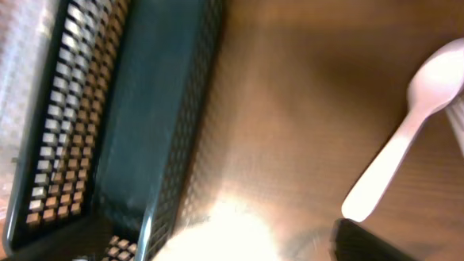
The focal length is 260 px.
With respect to the fingertips, the white handle seen at (369, 189) shows up on the right side of the frame.
Horizontal side of the fingertips where the black basket seen at (105, 157) appears: left
From the camera's view, the hand is located, with respect to the fork seen at (461, 110), on the left.
Shifting the white spoon seen at (442, 74) onto where the fork seen at (461, 110) is means going, along the camera's axes, 1 centimeter right, 3 centimeters down and 0 centimeters back.
For the fork seen at (461, 110) versus the black basket seen at (105, 157) in the camera frame, the vertical direction is up.
the on-screen vertical direction for getting the fork seen at (461, 110) to the white handle seen at (369, 189) is down
